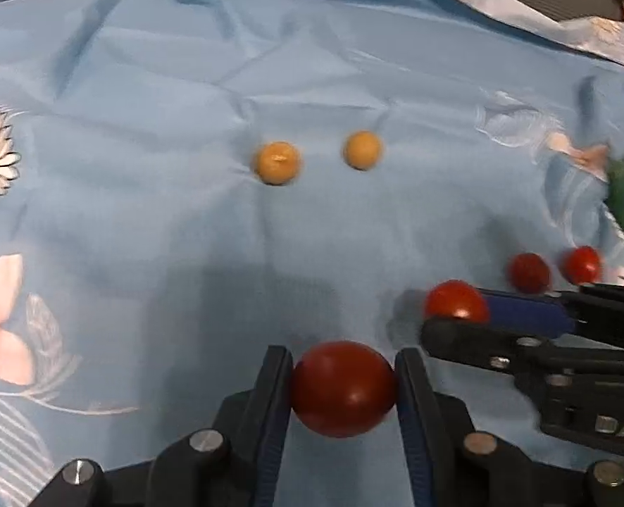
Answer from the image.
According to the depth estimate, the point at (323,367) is 10.9 cm from the camera.
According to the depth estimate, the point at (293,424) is 17.7 cm from the camera.
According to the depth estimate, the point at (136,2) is 33.9 cm from the camera.
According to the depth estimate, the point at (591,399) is 9.7 cm from the camera.
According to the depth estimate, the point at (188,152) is 21.6 cm from the camera.
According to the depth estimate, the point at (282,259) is 23.0 cm from the camera.
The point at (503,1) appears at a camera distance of 50.4 cm.
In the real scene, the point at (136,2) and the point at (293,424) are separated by 38.8 cm, point to point.
